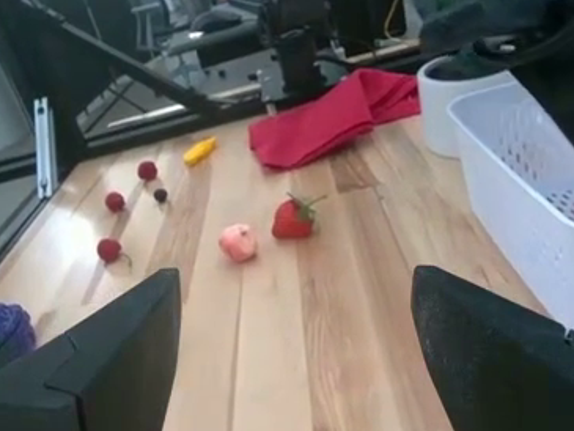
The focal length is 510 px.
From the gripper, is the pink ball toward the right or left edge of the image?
Left.
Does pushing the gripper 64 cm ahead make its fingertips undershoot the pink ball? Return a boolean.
False
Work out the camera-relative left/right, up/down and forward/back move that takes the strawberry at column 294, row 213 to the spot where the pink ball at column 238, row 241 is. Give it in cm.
Left: 4.7 cm, down: 2.2 cm and back: 1.2 cm.
